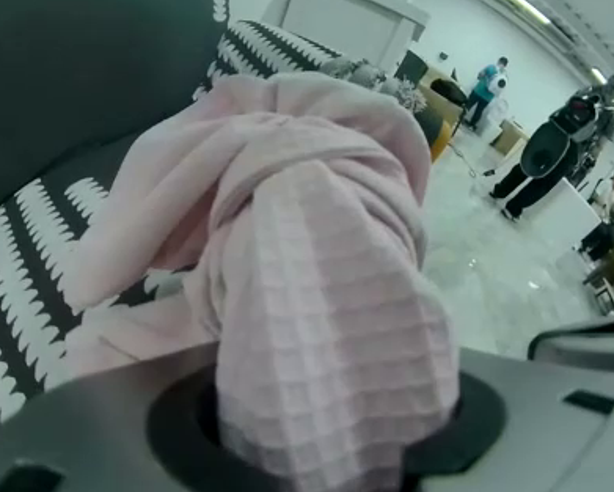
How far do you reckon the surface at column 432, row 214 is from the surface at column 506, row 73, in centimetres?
362.9 cm
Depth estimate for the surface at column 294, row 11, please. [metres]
0.568 m
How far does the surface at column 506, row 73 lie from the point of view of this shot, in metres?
2.337 m
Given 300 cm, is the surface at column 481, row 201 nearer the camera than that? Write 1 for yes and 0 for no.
1
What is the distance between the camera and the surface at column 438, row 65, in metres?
2.705 m
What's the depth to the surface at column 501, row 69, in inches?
91.3 in
